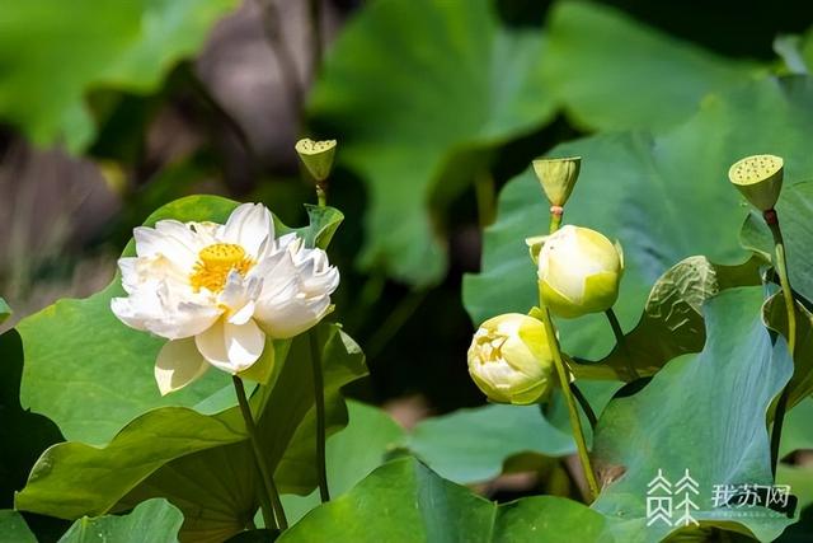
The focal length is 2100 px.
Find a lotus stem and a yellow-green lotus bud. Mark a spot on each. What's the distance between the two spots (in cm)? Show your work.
Lotus stem: at (565, 379), depth: about 177.2 cm
Yellow-green lotus bud: at (578, 272), depth: about 175.1 cm
Offset across the image: about 9.1 cm
Depth offset = 177.2 - 175.1 = 2.1 cm
Straight-line distance = sqrt(offset across the image^2 + depth offset^2) = sqrt(9.1^2 + 2.1^2) = 9.3 cm
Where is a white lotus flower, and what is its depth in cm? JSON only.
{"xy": [220, 290], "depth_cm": 175.1}
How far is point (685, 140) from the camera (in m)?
2.340
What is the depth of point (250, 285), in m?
1.719
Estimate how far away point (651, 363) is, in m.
1.961
